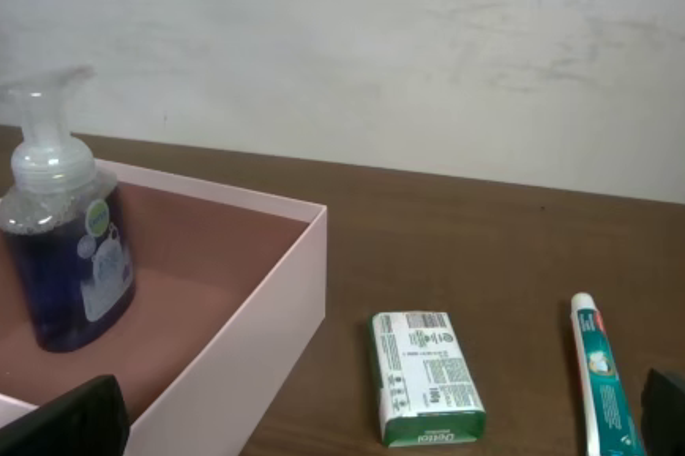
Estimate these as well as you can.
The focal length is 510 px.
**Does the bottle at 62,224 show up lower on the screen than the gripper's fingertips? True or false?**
False.

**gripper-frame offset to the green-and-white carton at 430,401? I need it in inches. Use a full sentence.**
Move 1.2 inches to the right, 5.4 inches down and 5.6 inches forward.

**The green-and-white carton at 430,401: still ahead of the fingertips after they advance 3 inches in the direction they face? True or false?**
True.

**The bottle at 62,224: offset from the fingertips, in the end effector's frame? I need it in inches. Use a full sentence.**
Move the gripper 7.1 inches to the left, 2.2 inches down and 7.6 inches forward.

